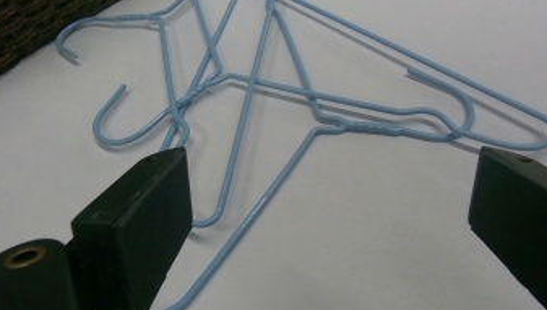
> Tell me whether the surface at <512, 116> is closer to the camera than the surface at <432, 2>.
Yes
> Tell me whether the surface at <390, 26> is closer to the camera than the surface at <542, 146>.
No
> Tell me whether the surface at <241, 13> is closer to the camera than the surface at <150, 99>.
No
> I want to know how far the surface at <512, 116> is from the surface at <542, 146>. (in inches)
1.1 inches
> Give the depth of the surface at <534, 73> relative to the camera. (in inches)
8.9 inches
